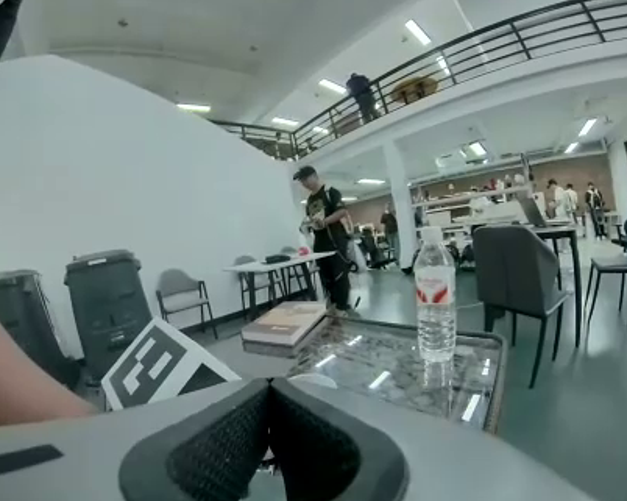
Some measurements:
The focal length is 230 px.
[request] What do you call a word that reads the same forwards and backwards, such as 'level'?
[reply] A word that reads the same in both directions is called a palindrome.
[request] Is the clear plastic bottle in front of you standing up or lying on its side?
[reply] Standing upright
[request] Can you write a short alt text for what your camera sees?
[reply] A gripper faces a table with a clear bottle in a large bright hall, with a person in a dark cap standing beyond it.
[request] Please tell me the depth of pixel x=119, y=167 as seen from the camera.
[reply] 1.85 metres.
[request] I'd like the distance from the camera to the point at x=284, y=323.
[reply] 0.59 metres.
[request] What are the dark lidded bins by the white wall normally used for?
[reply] They are normally used for holding rubbish until it is collected.
